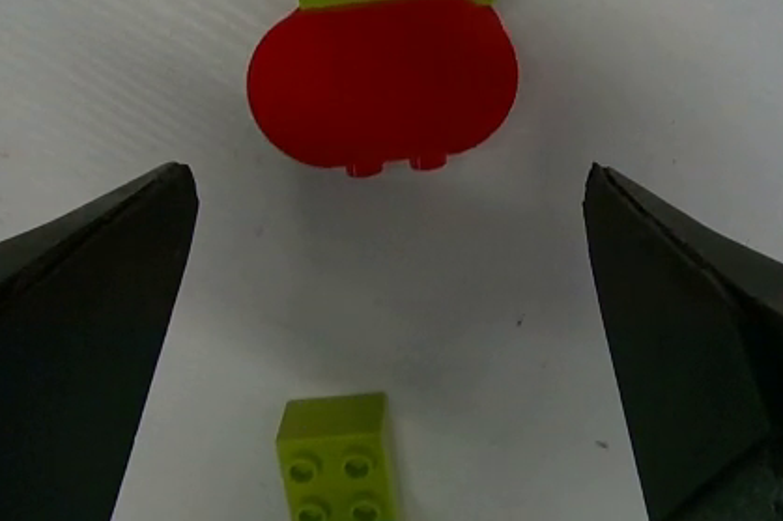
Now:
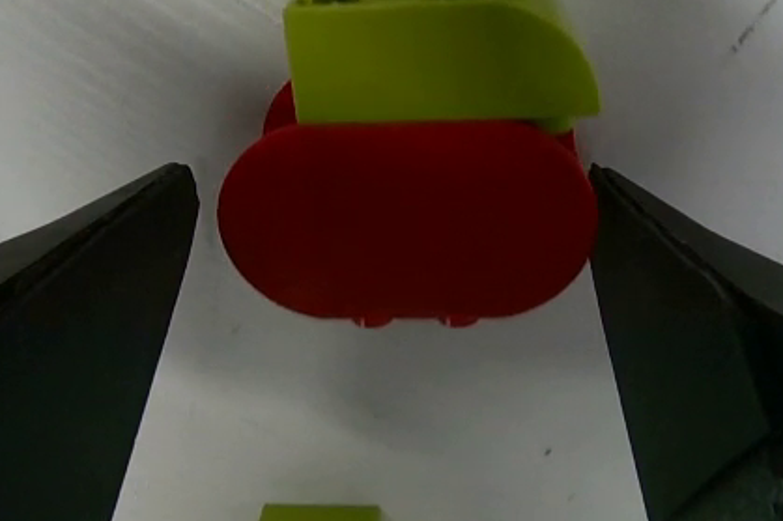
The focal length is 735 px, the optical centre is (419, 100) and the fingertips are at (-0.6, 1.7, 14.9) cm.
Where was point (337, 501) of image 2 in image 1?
[350, 391]
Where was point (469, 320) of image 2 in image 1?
[440, 161]
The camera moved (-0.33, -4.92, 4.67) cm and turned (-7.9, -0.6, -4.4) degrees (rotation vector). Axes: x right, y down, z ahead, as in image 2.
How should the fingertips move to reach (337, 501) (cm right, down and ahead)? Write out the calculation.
Match in image 1: (350, 391)
Lens distortion: small
Corrected for the turn = (350, 391) rotated by (7.9, 0.6, 4.4) degrees = (343, 274)
Parallax in y = 274 - 501 = -227 px
Pixels from centre = 274 - 100 = 174 px
Depth = (focal length × move down - pixels from centre × move ahead) / parallax = (735 × (-4.92) - 174 × 4.67) / (-227) = (-3616.2 - 812.58) / (-227) = -4428.78 / (-227) = 19.5 cm
Right of the camera ≈ -2.2 cm
Down from the camera ≈ 10.8 cm
Offset = (right, down, depth) - fingertips = (-2.2, 10.8, 19.5) - (-0.6, 1.7, 14.9) = (-1.6, 9.1, 4.6) cm
Between the fingers? no
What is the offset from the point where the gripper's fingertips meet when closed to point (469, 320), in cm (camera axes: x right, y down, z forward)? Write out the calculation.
Match in image 1: (440, 161)
Lens distortion: small
Corrected for the turn = (440, 161) rotated by (7.9, 0.6, 4.4) degrees = (447, 61)
Parallax in y = 61 - 320 = -259 px
Pixels from centre = 61 - 100 = -39 px
Depth = (focal length × move down - pixels from centre × move ahead) / parallax = (735 × (-4.92) - (-39) × 4.67) / (-259) = (-3616.2 - (-182.13)) / (-259) = -3434.07 / (-259) = 13.3 cm
Right of the camera = (x - centre x) × depth / focal length = (469 - 419) × 13.3 / 735 = 0.9 cm
Down from the camera = (y - centre y) × depth / focal length = (320 - 100) × 13.3 / 735 = 4.0 cm
Offset = (right, down, depth) - fingertips = (0.9, 4.0, 13.3) - (-0.6, 1.7, 14.9) = (1.5, 2.3, -1.6) cm
Between the fingers? maybe
